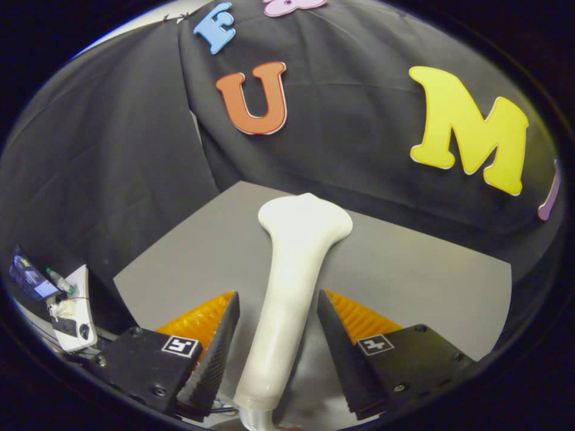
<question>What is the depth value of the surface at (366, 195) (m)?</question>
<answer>0.551 metres</answer>
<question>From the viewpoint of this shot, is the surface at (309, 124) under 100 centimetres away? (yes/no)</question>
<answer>yes</answer>
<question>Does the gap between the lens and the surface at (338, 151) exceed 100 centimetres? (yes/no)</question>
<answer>no</answer>
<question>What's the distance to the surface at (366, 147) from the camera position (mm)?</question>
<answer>455 millimetres</answer>
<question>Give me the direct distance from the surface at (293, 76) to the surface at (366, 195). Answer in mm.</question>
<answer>463 millimetres</answer>
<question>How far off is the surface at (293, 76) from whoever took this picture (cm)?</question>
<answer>40.0 centimetres</answer>
